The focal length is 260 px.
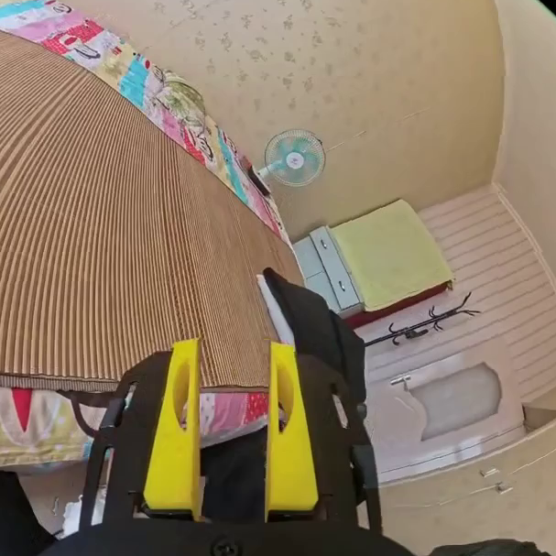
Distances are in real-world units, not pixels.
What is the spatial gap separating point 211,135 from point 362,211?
1.880m

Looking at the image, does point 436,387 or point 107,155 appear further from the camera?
point 436,387

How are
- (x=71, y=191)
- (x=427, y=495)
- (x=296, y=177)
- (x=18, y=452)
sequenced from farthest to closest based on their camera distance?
(x=296, y=177)
(x=427, y=495)
(x=71, y=191)
(x=18, y=452)

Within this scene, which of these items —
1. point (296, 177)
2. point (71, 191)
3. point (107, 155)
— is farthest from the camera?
point (296, 177)

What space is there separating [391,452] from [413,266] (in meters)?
1.902

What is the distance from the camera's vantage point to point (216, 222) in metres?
0.849

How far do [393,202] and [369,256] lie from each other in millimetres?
711

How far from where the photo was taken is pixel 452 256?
2.609 meters

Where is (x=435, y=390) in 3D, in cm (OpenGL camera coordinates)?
(166.7, -102.6, -224.8)

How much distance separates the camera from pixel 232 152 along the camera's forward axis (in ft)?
5.321

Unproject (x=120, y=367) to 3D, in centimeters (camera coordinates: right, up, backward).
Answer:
(-20.5, -10.9, -28.1)

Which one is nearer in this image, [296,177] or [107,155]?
[107,155]

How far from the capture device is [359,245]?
2.689 metres

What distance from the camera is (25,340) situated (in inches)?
7.12

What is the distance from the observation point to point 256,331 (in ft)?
2.413

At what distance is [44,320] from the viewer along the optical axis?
0.701 feet

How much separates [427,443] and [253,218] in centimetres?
265.6

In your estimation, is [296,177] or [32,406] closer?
[32,406]

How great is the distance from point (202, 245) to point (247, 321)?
24.2 cm

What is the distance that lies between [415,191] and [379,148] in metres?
0.801

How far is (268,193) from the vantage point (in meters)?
1.843

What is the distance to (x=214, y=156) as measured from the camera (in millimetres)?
1240

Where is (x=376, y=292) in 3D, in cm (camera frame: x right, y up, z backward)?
(95.5, -10.6, -244.9)
